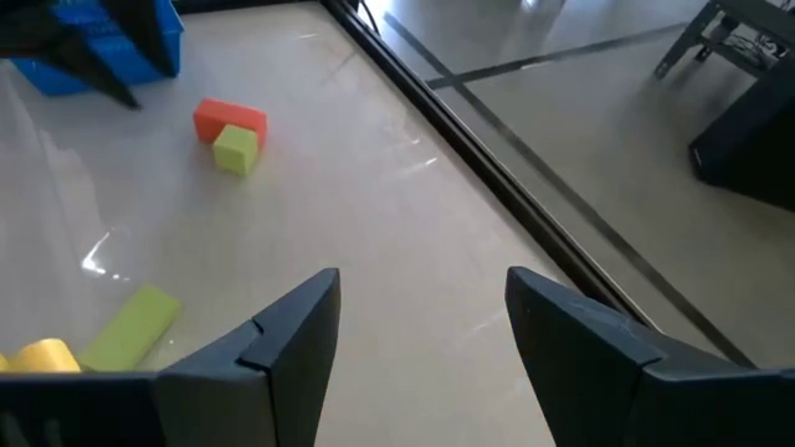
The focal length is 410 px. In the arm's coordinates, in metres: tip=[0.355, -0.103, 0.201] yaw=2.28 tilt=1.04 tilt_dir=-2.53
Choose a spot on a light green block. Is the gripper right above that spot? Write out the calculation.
Light green block: at (122, 343)
Where the gripper would land: (360, 434)
Offset right in the image: about -0.161 m
Offset up in the image: about 0.046 m
Image right, in the arm's axes = (cos(yaw), sin(yaw)) = (cos(2.28), sin(2.28)) = (-0.651, 0.759)
Image up, in the arm's axes = (-sin(yaw), cos(yaw)) = (-0.759, -0.651)
Move = offset right * image right + offset up * image up = -0.161 * (-0.651, 0.759) + 0.046 * (-0.759, -0.651) = (0.070, -0.152) m
Goal = tip + move = (0.355, -0.103) + (0.070, -0.152) = (0.425, -0.255) m
Length of the move = sqrt(0.070^2 + (-0.152)^2) = 0.167 m
Lined up (within 0.02 m)? 0.167 >= 0.02, so no
